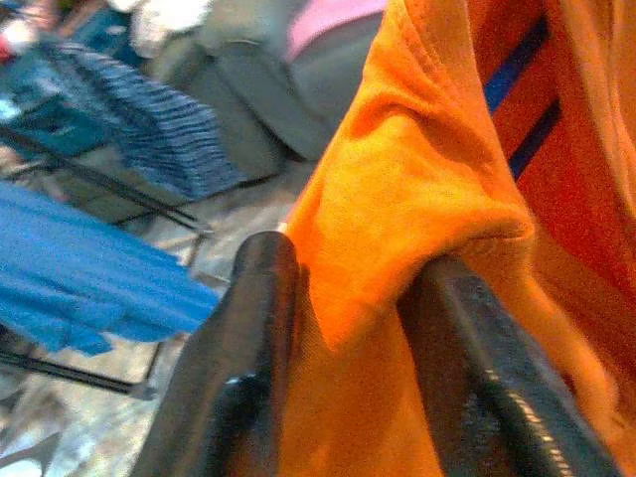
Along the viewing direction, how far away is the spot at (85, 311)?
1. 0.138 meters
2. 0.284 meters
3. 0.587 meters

3. 0.587 meters

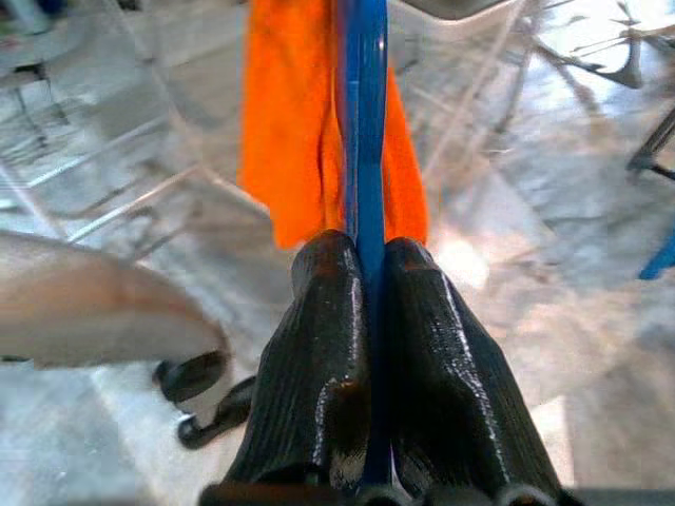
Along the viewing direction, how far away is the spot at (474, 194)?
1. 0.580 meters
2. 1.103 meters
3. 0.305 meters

2. 1.103 meters

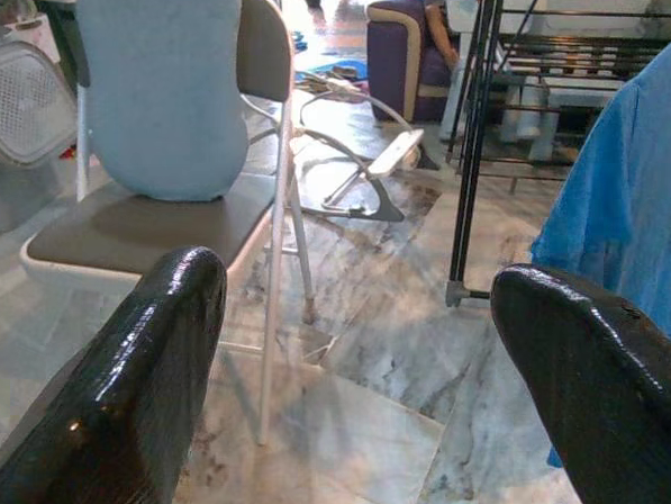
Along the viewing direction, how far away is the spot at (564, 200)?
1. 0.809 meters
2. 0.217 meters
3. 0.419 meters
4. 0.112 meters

3. 0.419 meters

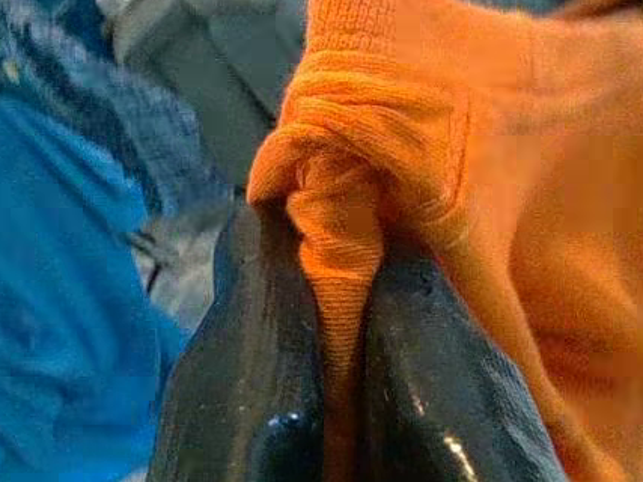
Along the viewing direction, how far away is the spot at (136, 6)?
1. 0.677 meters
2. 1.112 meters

2. 1.112 meters

